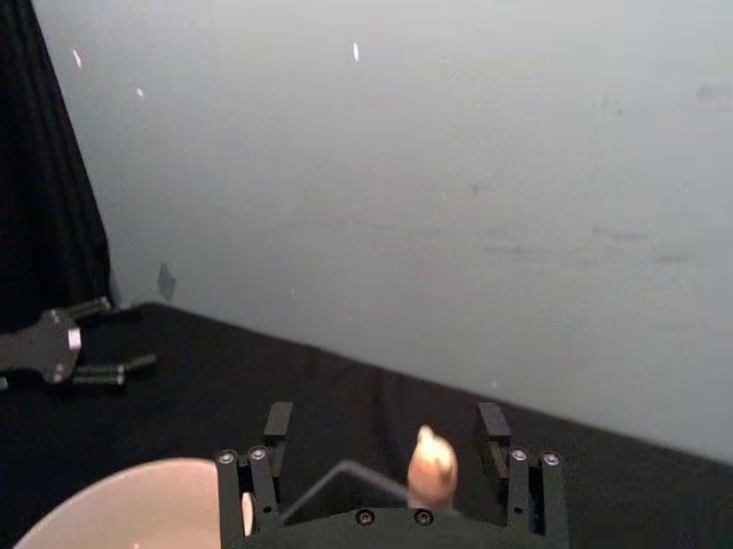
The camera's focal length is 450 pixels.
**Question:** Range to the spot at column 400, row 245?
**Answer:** Approx. 49.4 cm

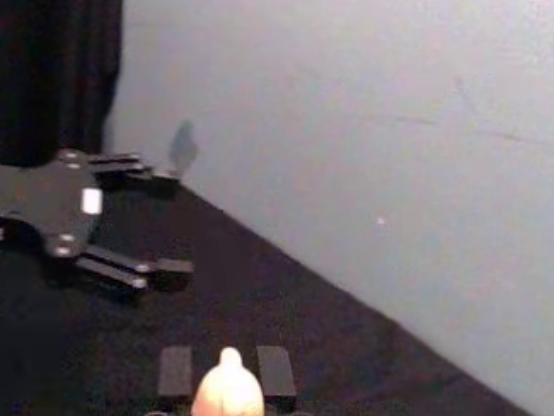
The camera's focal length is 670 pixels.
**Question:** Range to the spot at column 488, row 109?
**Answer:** Approx. 49.5 cm

